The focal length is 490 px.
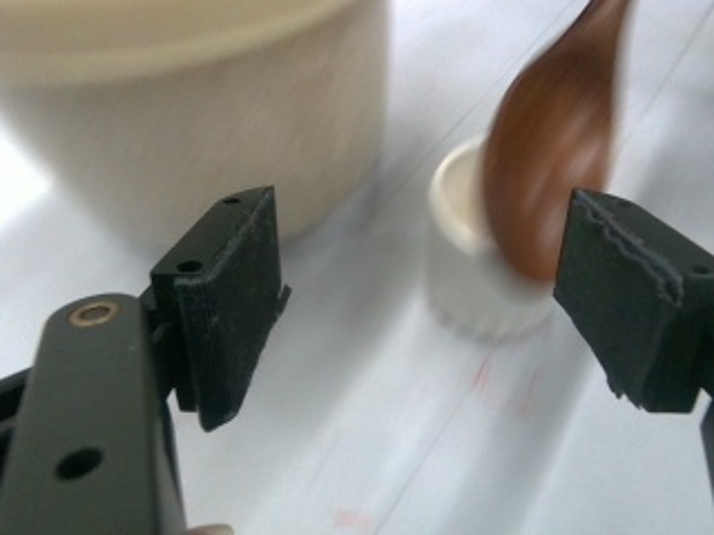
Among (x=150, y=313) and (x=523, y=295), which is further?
(x=523, y=295)

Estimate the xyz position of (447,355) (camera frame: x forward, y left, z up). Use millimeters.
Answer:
(221, -42, -41)

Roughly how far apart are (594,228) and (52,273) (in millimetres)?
262

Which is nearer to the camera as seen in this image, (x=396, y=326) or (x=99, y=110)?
(x=99, y=110)

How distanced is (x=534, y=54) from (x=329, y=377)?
27.2cm

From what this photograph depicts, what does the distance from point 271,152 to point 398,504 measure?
14.5cm

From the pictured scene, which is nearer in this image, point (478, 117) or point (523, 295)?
point (523, 295)

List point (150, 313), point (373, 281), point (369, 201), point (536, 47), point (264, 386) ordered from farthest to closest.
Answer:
point (536, 47), point (369, 201), point (373, 281), point (264, 386), point (150, 313)

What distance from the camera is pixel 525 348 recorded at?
0.218 meters

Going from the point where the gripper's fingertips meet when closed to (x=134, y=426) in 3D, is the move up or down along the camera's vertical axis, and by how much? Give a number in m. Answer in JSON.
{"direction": "down", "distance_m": 0.023}

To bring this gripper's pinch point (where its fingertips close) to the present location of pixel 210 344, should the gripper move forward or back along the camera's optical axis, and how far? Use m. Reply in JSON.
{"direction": "back", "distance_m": 0.025}

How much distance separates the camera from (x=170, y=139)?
165mm

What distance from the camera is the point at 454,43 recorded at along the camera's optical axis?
1.145 ft

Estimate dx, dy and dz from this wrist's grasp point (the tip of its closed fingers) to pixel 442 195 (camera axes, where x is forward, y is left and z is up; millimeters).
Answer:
(76, -21, 23)

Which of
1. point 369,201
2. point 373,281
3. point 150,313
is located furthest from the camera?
point 369,201

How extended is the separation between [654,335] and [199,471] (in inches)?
7.25

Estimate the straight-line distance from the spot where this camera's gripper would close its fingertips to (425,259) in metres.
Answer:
0.143

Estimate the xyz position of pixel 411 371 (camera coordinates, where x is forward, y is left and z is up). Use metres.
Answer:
(0.219, -0.025, -0.047)

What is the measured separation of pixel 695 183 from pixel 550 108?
0.177 m

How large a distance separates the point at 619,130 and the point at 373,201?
0.531ft

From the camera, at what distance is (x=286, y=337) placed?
23.2 centimetres

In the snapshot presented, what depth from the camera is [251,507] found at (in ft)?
0.636

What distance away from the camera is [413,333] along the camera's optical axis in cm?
22.9

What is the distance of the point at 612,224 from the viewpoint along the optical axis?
90 mm

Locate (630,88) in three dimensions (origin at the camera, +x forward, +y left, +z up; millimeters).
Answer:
(311, -183, 120)

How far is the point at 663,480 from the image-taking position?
0.601 feet

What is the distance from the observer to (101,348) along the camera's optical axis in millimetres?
70
